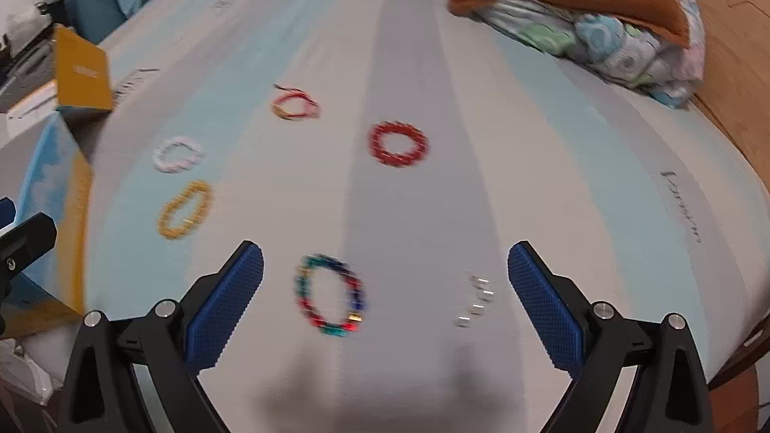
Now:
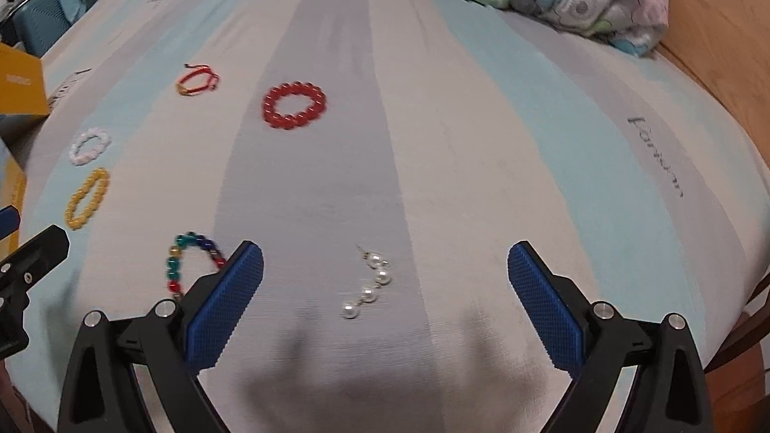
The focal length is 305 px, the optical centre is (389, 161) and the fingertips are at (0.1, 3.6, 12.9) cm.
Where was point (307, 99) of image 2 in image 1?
[409, 140]
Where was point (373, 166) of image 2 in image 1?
[473, 205]
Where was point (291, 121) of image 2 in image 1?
[399, 160]
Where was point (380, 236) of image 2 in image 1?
[483, 264]
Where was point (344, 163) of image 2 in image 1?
[450, 201]
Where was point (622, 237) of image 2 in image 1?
[650, 272]
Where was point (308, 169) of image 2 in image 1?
[421, 205]
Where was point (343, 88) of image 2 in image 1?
[439, 131]
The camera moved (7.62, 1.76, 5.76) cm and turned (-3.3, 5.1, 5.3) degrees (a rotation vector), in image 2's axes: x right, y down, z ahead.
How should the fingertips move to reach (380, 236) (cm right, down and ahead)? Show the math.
Same point in image 1: (483, 264)
Lens distortion: too large to triangulate
Depth by eye ≈ 21.3 cm
Right of the camera ≈ -0.6 cm
Down from the camera ≈ 5.4 cm
Offset = (right, down, depth) - fingertips = (-0.6, 5.4, 21.3) - (0.1, 3.6, 12.9) = (-0.7, 1.8, 8.4) cm
Would closing now pinch that exact spot? no
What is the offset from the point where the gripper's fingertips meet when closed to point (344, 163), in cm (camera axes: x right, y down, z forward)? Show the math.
Same point in image 1: (450, 201)
Lens distortion: small
Corrected for the turn = (450, 201) rotated by (3.3, -5.1, -5.3) degrees = (425, 178)
Disparity in x = 425 - 344 = 81 px
Pixels from centre = 425 - 389 = 36 px
Depth = (focal length × move right - pixels from centre × move ahead) / disparity = (305 × 7.62 - 36 × 5.76) / 81 = (2324.1 - 207.36) / 81 = 2116.74 / 81 = 26.1 cm
Right of the camera = (x - centre x) × depth / focal length = (344 - 389) × 26.1 / 305 = -3.9 cm
Down from the camera = (y - centre y) × depth / focal length = (163 - 161) × 26.1 / 305 = 0.2 cm
Offset = (right, down, depth) - fingertips = (-3.9, 0.2, 26.1) - (0.1, 3.6, 12.9) = (-4.0, -3.4, 13.2) cm
Would closing now pinch that exact spot? no
